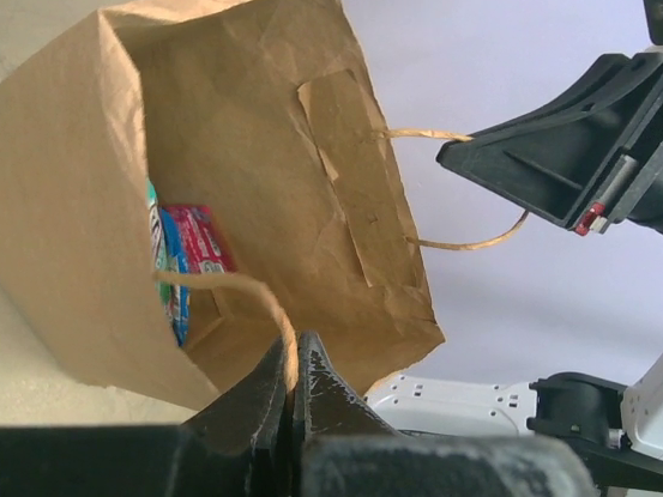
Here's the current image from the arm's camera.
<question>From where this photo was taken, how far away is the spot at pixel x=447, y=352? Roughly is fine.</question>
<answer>About 855 mm.</answer>
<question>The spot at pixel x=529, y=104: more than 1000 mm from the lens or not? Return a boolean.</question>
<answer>False</answer>
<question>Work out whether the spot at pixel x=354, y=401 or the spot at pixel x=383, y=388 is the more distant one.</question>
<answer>The spot at pixel x=383, y=388.</answer>
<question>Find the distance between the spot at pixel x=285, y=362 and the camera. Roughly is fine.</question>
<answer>About 111 mm.</answer>
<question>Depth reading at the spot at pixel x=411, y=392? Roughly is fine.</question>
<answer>About 553 mm.</answer>
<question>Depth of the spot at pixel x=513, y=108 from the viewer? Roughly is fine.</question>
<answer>About 661 mm.</answer>
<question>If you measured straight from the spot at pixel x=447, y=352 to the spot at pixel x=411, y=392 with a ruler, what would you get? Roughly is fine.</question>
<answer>About 325 mm.</answer>
